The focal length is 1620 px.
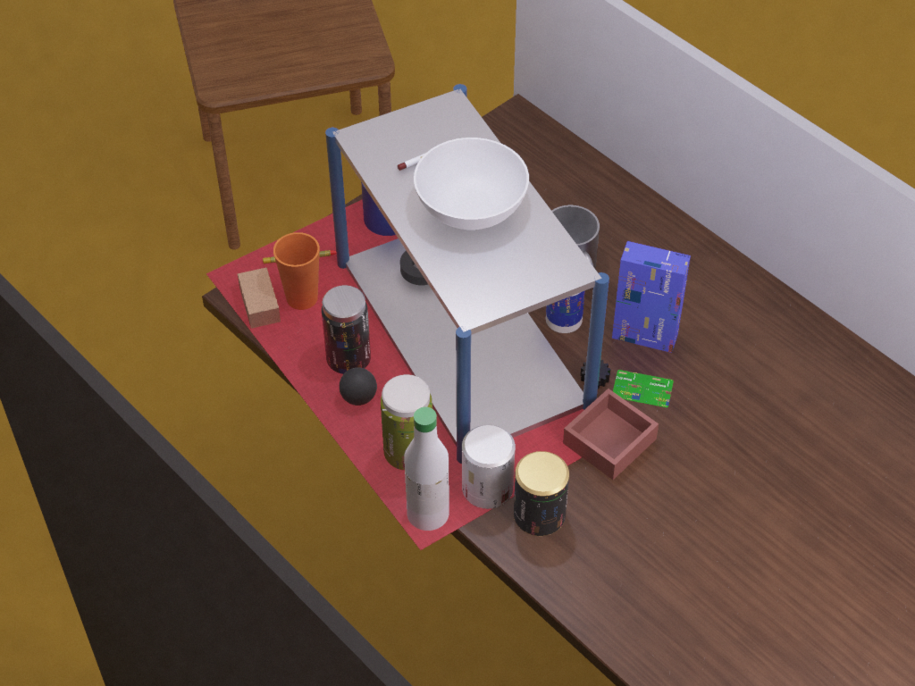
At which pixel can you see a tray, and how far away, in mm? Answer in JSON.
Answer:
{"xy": [610, 433], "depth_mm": 2390}

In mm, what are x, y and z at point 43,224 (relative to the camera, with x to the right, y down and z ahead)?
(-994, -284, 3883)

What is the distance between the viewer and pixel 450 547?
130.16 inches

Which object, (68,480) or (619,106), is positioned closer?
(68,480)

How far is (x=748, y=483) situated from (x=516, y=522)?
344 millimetres

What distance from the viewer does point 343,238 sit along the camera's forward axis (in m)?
2.548

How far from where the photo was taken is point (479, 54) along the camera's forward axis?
426.8 cm

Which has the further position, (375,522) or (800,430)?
(375,522)

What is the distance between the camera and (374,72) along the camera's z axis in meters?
3.536

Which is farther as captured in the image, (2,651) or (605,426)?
(2,651)

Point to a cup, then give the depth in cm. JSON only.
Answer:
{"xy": [298, 269], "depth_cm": 246.0}

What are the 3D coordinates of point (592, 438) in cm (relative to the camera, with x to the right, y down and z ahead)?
(20.0, 14.0, 238.5)

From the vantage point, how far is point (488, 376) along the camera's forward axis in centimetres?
244.7

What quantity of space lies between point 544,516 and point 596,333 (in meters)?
0.267

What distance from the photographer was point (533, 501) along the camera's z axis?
7.261 ft

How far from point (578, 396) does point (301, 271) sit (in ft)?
1.514

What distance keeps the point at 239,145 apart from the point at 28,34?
0.738 metres

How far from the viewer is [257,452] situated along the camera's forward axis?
3.457 m

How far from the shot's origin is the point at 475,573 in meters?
3.266
